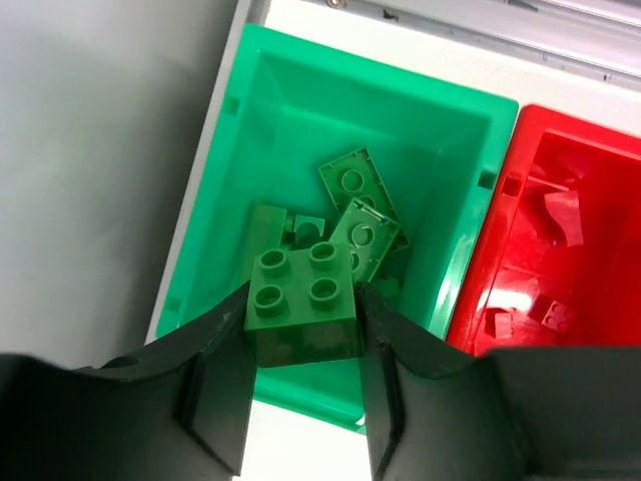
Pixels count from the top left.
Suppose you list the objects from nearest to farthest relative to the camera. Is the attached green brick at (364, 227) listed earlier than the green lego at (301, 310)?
no
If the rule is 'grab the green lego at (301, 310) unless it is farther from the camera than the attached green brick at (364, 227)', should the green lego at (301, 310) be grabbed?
yes
